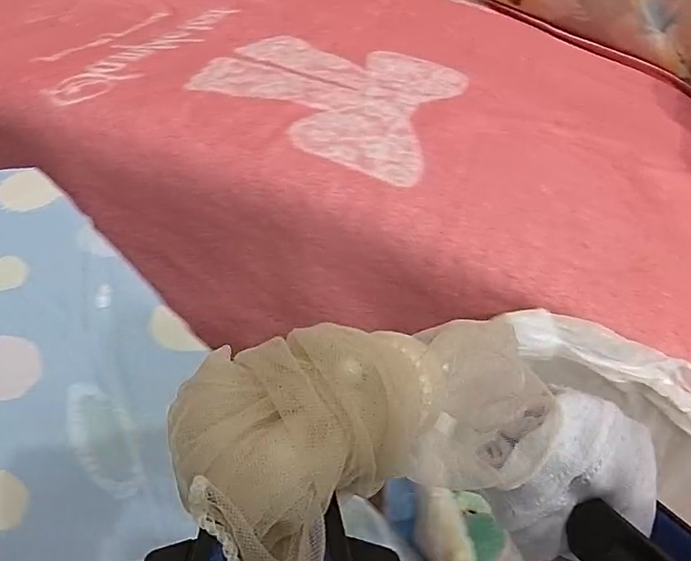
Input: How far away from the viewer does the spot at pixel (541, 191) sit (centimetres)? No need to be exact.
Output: Approx. 46 centimetres
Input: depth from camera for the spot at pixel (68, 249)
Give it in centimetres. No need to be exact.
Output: Approx. 35 centimetres
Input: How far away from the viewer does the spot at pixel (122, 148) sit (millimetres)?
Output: Approx. 407 millimetres
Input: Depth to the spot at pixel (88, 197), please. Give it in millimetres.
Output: Approx. 441 millimetres
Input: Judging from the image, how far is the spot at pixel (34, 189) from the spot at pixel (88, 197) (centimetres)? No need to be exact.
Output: Approx. 6 centimetres
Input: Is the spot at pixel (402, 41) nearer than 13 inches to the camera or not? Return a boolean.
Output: False
